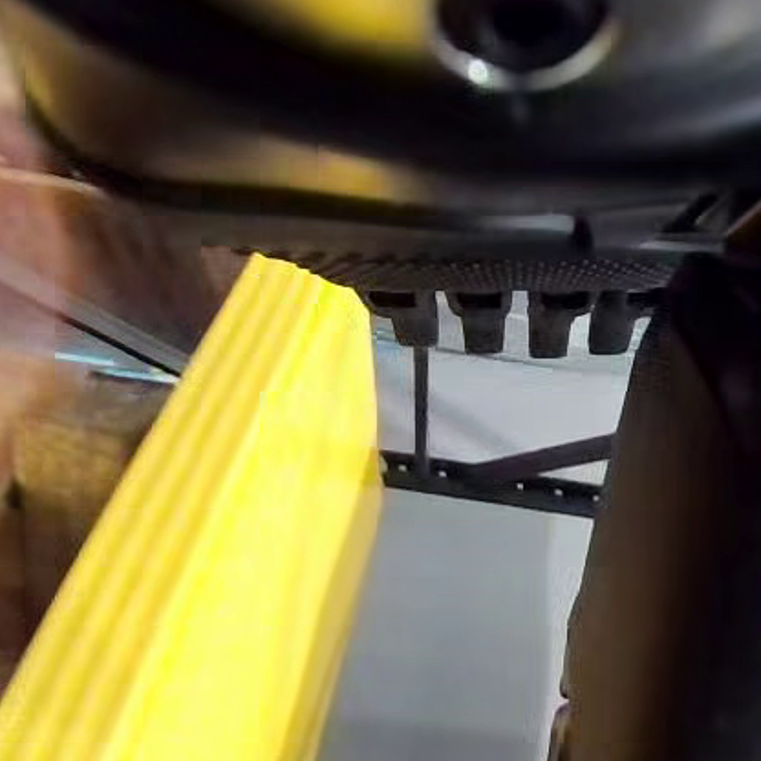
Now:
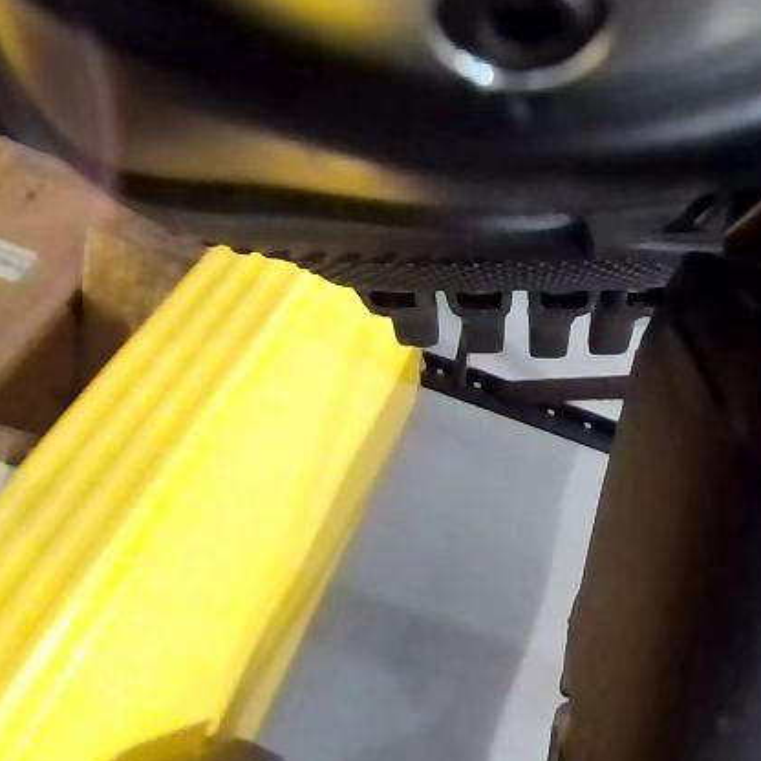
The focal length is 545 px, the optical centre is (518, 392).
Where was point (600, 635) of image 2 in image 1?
on the gripper
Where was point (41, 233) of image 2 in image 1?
out of view
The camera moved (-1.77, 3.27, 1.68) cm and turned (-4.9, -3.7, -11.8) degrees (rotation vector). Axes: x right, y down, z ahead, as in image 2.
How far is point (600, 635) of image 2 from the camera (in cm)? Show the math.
Same point in image 1: it moves with the camera, so can't triangulate
Estimated depth ≈ 7.3 cm
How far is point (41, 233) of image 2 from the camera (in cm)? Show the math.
Same point in image 1: out of view, so can't triangulate
Estimated depth ≈ 43.1 cm
